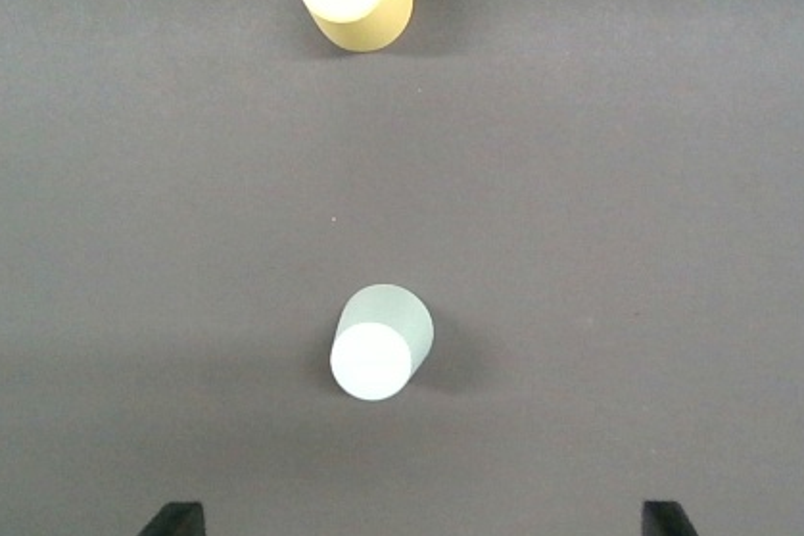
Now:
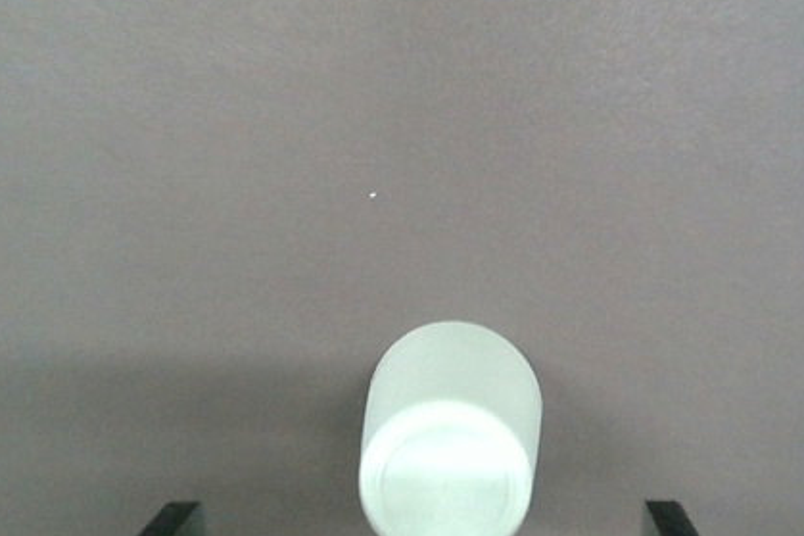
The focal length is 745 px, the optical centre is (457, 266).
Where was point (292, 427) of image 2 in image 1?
[302, 348]
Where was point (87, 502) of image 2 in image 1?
[194, 396]
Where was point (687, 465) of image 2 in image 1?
[518, 357]
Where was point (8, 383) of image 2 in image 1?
[147, 333]
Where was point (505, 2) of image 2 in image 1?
[398, 113]
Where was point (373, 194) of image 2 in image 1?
[335, 220]
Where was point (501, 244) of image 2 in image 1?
[407, 243]
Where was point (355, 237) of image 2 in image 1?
[328, 244]
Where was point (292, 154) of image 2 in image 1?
[290, 201]
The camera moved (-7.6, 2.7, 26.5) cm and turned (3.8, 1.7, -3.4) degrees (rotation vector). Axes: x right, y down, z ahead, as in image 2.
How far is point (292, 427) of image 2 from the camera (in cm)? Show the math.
Same point in image 1: (302, 348)
Lens distortion: small
Without the rotation = (302, 348) rotated by (-3.8, -1.7, 3.4) degrees = (271, 389)
Disparity in y = 389 - 427 = -38 px
Pixels from centre = 389 - 266 = 123 px
Depth = (focal length * move down - pixels from centre * move ahead) / disparity = (745 * 2.7 - 123 * 26.5) / (-38) = (2011.5 - 3259.5) / (-38) = -1248 / (-38) = 32.8 cm
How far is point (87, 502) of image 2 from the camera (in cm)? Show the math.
Same point in image 1: (194, 396)
Lens distortion: small
Without the rotation = (194, 396) rotated by (-3.8, -1.7, 3.4) degrees = (156, 432)
Disparity in y = 432 - 502 = -70 px
Pixels from centre = 432 - 266 = 166 px
Depth = (focal length * move down - pixels from centre * move ahead) / disparity = (745 * 2.7 - 166 * 26.5) / (-70) = (2011.5 - 4399) / (-70) = -2387.5 / (-70) = 34.1 cm
